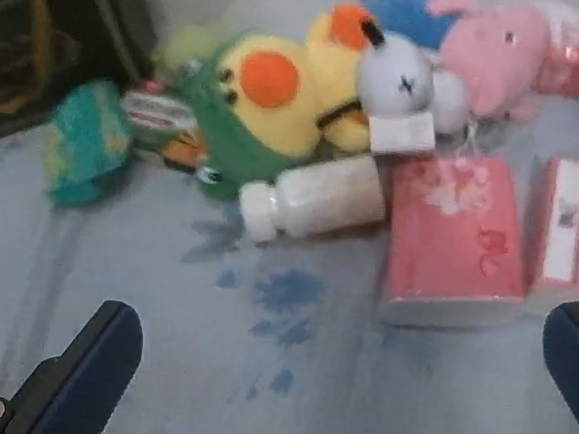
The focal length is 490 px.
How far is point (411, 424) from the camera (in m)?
0.282
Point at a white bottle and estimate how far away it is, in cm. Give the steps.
Position in the image: (314, 205)
Edges: (240, 217), (381, 186)
Size in the image = sqrt((381 - 240)**2 + (217 - 186)**2) = 144 px
Actual size ~ 10.4 cm
Depth = focal length * actual size / size in the image = 490 * 10.4 / 144 = 35.4 cm
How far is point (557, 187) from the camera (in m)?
0.331
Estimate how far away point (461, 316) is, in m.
0.309
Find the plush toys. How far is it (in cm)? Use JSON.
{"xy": [287, 89], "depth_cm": 36.4}
